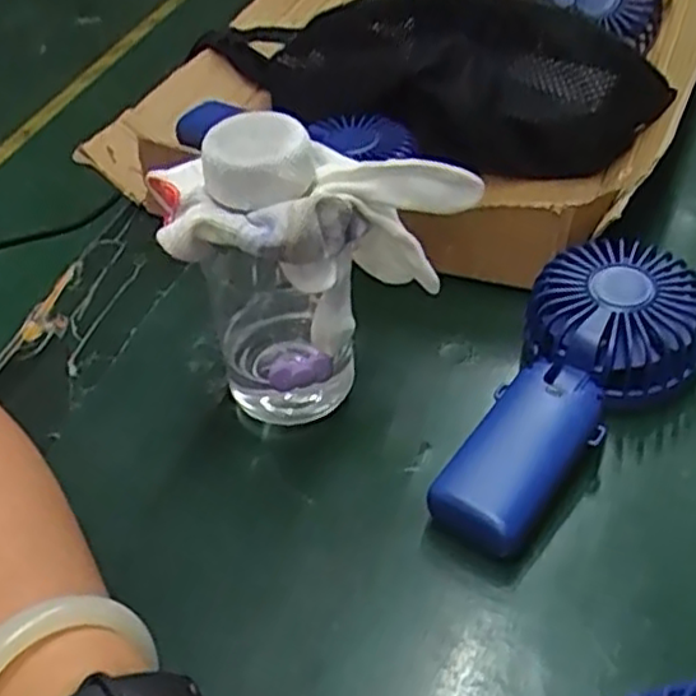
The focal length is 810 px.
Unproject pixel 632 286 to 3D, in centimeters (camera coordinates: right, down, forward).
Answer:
(13.7, -3.0, 38.8)

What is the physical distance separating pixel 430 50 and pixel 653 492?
33.6cm

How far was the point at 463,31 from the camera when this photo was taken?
0.522m

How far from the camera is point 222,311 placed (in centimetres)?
38.0

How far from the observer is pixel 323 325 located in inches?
13.66

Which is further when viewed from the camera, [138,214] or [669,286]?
[138,214]

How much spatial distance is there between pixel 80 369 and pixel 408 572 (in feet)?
0.699

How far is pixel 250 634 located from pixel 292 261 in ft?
0.496

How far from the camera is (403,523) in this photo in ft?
1.201

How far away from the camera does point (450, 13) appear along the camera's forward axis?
0.517 metres

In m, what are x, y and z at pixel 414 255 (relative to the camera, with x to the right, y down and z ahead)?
(0.029, -0.040, 0.353)

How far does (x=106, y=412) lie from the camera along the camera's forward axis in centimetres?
42.2

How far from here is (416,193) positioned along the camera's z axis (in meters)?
0.332

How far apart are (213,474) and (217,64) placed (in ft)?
1.190

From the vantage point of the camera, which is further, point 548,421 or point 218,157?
point 548,421

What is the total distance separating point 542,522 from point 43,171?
5.971 ft

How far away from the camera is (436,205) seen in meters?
0.335

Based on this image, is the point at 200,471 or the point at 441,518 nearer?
the point at 441,518

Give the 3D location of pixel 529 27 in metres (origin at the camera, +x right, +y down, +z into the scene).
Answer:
(0.113, -0.199, 0.503)

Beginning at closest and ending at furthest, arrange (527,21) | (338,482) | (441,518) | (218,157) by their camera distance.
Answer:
(218,157) < (441,518) < (338,482) < (527,21)

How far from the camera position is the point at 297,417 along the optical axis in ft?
1.328

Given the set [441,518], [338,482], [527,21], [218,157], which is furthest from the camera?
[527,21]

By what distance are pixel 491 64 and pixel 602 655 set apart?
36.3cm
